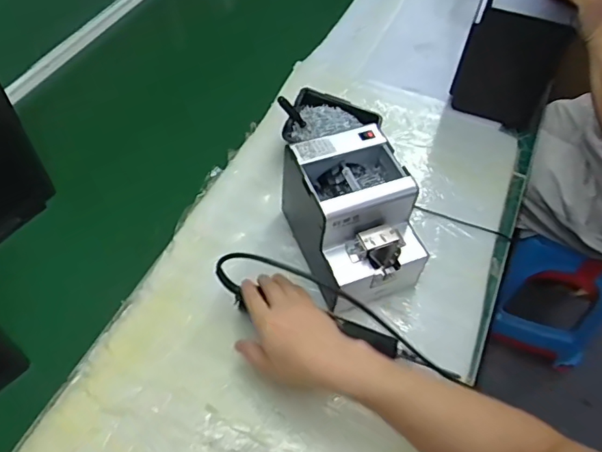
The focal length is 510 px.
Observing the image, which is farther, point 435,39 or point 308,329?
point 435,39

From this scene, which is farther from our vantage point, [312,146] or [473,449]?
[312,146]

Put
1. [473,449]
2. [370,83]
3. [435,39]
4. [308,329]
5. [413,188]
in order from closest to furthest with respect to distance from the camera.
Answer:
1. [473,449]
2. [308,329]
3. [413,188]
4. [370,83]
5. [435,39]

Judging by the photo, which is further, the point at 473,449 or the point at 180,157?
the point at 180,157

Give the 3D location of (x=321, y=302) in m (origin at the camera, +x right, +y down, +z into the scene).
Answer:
(0.027, 0.097, 0.649)

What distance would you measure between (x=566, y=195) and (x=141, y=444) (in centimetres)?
89.7

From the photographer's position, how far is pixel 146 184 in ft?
2.631

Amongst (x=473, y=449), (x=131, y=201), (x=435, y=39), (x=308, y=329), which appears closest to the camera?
(x=473, y=449)

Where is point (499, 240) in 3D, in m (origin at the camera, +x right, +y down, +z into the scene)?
(0.289, 0.020, 0.744)

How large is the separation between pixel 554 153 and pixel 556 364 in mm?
598

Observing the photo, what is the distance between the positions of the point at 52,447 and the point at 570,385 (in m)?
1.153

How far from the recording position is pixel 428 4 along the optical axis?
1.149m

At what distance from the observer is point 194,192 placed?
2.586 ft

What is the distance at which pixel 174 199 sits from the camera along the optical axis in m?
0.786

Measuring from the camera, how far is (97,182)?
2.638 ft

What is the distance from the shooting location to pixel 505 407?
481 mm

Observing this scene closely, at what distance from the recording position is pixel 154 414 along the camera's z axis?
22.51 inches

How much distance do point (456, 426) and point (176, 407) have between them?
305 millimetres

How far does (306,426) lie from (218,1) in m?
1.667

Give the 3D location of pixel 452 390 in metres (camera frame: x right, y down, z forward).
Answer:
(0.146, 0.158, 0.492)

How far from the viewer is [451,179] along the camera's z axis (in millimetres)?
815

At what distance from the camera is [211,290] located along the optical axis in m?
0.656

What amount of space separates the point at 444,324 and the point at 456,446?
0.750 feet
